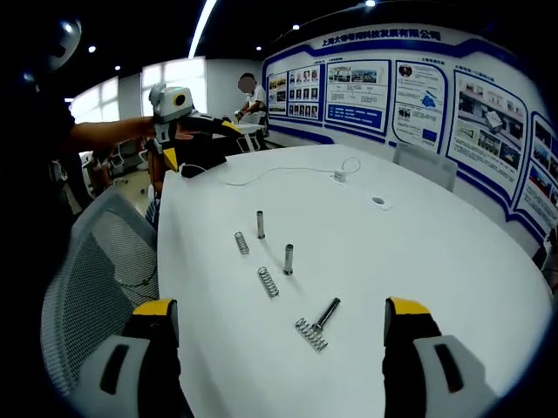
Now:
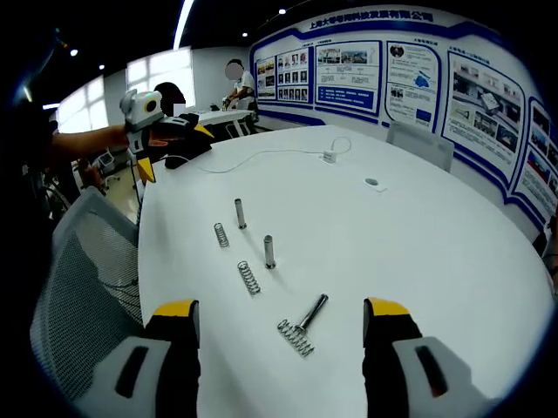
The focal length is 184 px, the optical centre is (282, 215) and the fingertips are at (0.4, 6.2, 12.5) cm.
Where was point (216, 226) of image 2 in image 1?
[237, 235]
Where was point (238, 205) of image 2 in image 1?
[259, 217]
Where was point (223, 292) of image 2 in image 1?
[244, 294]
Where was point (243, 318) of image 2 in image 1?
[263, 317]
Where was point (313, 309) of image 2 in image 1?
[327, 310]
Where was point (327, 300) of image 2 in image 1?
[339, 303]
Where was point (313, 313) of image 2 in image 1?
[328, 313]
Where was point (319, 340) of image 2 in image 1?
[332, 338]
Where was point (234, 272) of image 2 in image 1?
[254, 276]
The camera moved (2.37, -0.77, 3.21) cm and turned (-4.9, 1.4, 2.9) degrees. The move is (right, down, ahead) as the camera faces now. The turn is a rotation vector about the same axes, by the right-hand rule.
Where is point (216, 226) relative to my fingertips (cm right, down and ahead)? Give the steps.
In image 1: (237, 235)
Lens distortion: too large to triangulate
Depth ≈ 32.1 cm
Right of the camera ≈ -11.9 cm
Down from the camera ≈ 2.1 cm
From the fingertips = (right, down, depth) - fingertips = (-11.9, 2.1, 32.1) - (0.4, 6.2, 12.5) = (-12.3, -4.1, 19.6) cm
Between the fingers? no
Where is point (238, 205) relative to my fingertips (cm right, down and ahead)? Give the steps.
In image 1: (259, 217)
Lens distortion: too large to triangulate
Depth ≈ 30.3 cm
Right of the camera = (x - centre x) · depth / focal length = (238 - 282) · 30.3 / 184 = -7.2 cm
Down from the camera = (y - centre y) · depth / focal length = (205 - 215) · 30.3 / 184 = -1.6 cm
From the fingertips = (right, down, depth) - fingertips = (-7.2, -1.6, 30.3) - (0.4, 6.2, 12.5) = (-7.6, -7.8, 17.8) cm
Between the fingers? no
